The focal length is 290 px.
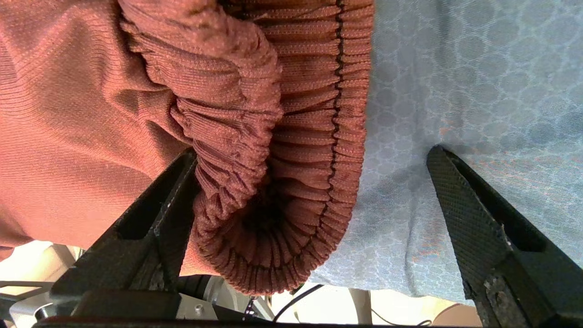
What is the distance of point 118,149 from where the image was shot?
12.0cm

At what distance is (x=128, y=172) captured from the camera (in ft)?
0.452

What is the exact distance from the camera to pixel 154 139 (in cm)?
11.2

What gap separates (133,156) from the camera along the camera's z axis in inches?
4.75

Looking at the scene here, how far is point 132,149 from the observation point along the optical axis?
118 millimetres

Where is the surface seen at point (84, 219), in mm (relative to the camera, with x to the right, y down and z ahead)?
(-122, 32, 172)

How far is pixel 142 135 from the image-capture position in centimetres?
11.2

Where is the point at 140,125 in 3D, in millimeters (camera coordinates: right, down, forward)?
(-57, -15, 110)

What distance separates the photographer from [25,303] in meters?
0.426

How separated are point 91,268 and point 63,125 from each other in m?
0.083

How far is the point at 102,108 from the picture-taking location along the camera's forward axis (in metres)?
0.110

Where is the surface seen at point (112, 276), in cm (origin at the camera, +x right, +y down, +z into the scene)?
(-3.9, 2.4, 6.3)

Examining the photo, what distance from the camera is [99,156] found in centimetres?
12.5
